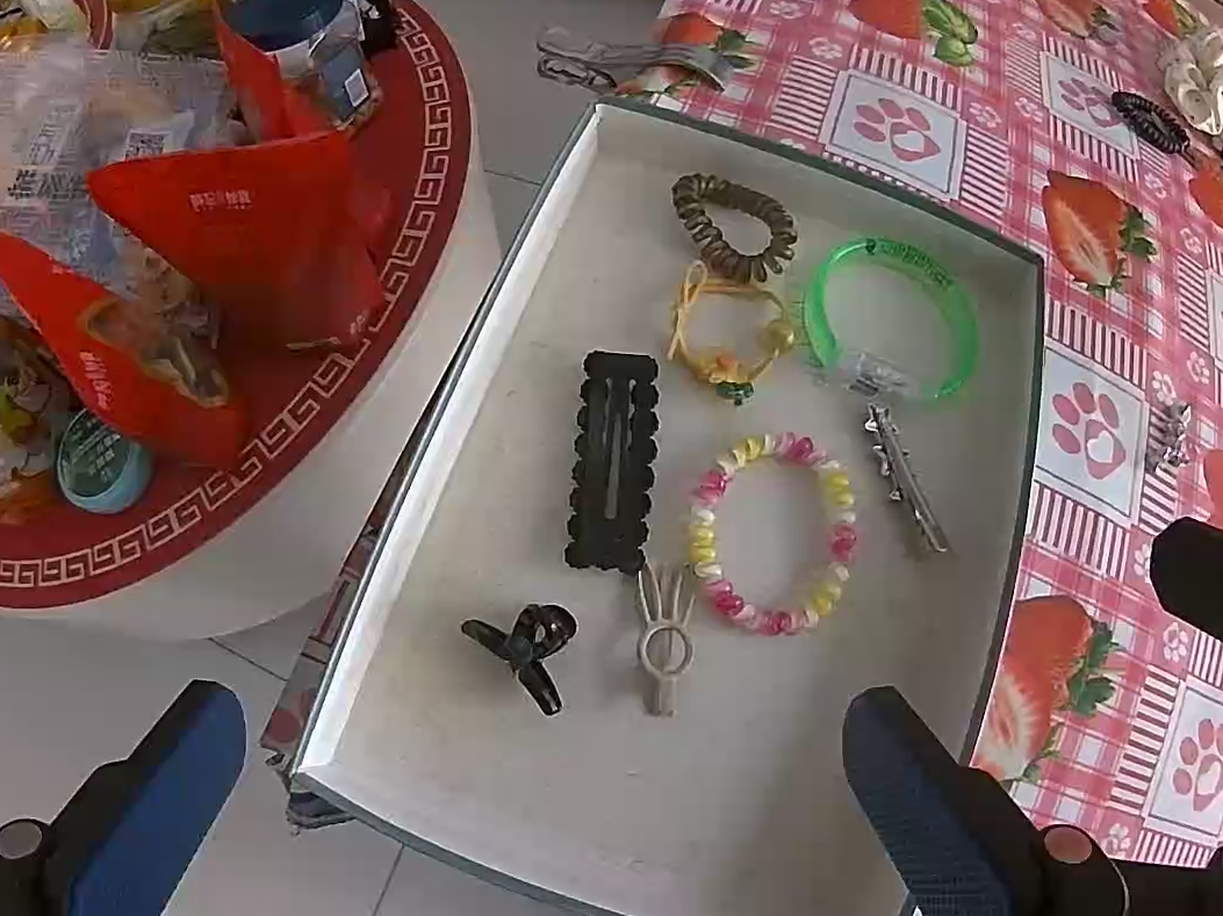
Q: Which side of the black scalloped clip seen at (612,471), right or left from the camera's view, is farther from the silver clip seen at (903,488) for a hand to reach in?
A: Left.
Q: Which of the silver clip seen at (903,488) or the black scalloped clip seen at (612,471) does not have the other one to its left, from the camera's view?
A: The black scalloped clip.
